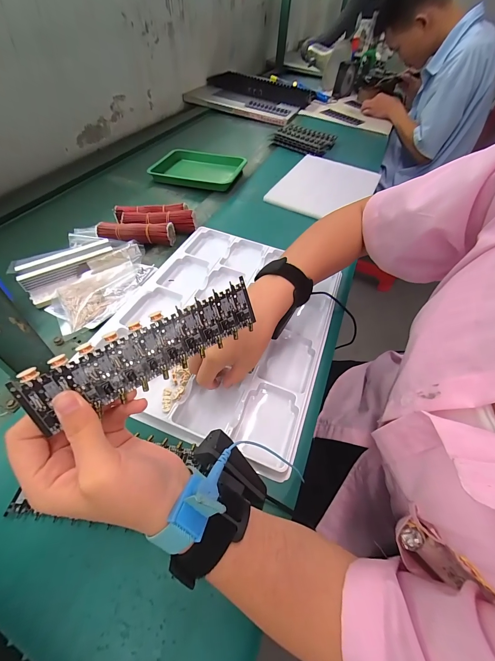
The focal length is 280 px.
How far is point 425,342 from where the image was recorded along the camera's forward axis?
9.43 inches

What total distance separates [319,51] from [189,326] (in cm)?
156.9

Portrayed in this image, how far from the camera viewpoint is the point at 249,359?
0.296 metres

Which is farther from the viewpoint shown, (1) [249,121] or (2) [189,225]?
(1) [249,121]

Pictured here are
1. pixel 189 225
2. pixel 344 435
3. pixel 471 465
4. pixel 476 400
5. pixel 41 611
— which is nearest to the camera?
pixel 471 465

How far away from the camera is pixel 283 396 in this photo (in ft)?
1.109

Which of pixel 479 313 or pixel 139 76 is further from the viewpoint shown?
pixel 139 76

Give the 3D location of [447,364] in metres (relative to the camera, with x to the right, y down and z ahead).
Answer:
(0.151, 0.026, 0.209)

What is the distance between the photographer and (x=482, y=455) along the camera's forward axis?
15.4 cm

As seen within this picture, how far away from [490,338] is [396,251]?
0.143 meters

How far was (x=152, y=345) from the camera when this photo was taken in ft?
0.635

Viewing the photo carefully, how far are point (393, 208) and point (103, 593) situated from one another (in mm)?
430

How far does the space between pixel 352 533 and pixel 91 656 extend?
0.321 m

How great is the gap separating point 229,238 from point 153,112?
0.816 metres

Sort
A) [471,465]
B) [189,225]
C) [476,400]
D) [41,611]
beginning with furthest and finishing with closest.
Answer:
1. [189,225]
2. [41,611]
3. [476,400]
4. [471,465]

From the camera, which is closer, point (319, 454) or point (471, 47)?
point (319, 454)

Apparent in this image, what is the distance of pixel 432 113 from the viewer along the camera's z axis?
920 mm

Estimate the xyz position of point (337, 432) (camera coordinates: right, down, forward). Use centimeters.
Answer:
(13.8, 15.7, 42.7)

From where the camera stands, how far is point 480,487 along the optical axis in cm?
14.3

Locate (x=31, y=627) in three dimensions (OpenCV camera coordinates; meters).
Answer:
(-0.160, 0.219, 0.204)

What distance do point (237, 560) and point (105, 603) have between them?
0.124m

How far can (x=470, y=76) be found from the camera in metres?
0.844

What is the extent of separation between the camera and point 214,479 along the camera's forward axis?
0.185m
